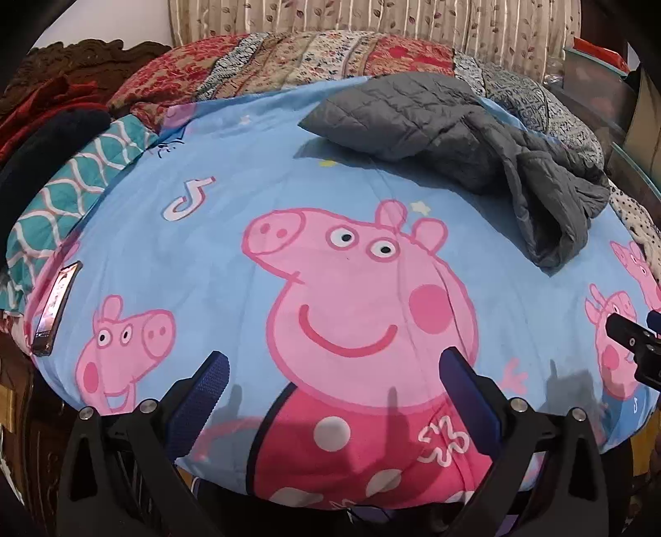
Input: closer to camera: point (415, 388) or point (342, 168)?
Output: Point (415, 388)
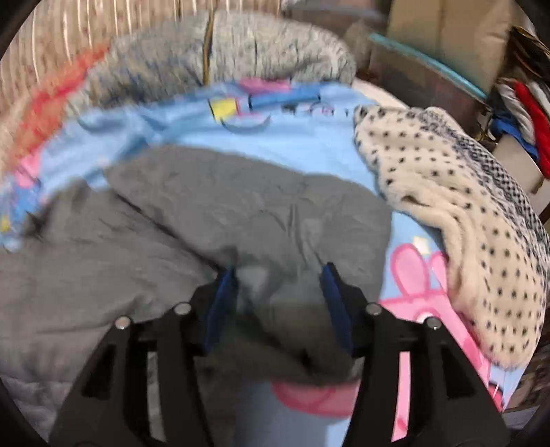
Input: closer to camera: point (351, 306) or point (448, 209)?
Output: Point (351, 306)
